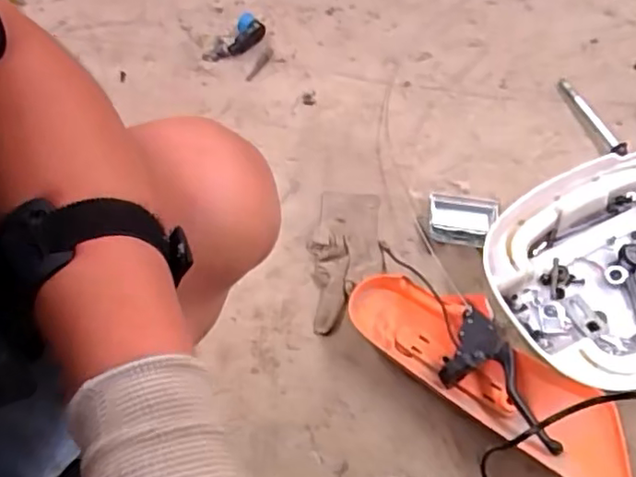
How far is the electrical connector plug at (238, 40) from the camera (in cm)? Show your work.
Endpoints: (252, 13), (206, 60)
True size ≈ 10.6 cm
Apparent size = √((252 − 206)² + (60 − 13)²) = 66 px
Focal length ≈ 620 px
Distance = focal length × true size / apparent size = 620 × 10.6 / 66 = 99.6 cm
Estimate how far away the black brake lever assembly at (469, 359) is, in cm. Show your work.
Endpoints: (439, 369), (562, 446)
True size ≈ 16.5 cm
Apparent size = √((562 − 439)² + (446 − 369)²) = 145 px
Distance = focal length × true size / apparent size = 620 × 16.5 / 145 = 70.6 cm
